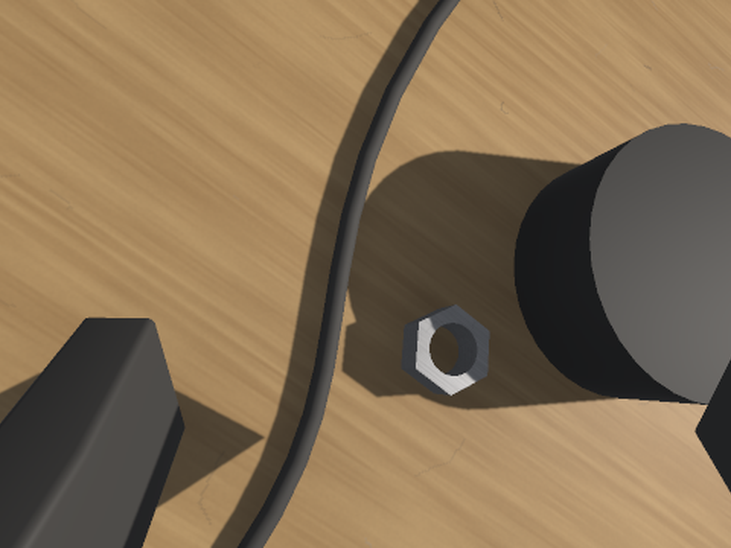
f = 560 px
1. Where along the depth axis is the nut at x=466, y=343, counting from the camera? A rough figure will do. Spell it out.
One hundred nineteen millimetres.
2. please estimate depth for pixel x=439, y=431
A rough figure will do. Spell it out.
One hundred nineteen millimetres.
3. need distance the cap at x=660, y=264 to the nut at x=466, y=343
A rough figure will do. Spell it out.
Forty-one millimetres.
4. What's the distance to the cap at x=660, y=264 from the camera position? A rough figure will do. Spell it out.
One hundred ten millimetres.
5. Pixel x=471, y=355 — depth? A rough figure will do. Spell it out.
One hundred seventeen millimetres.
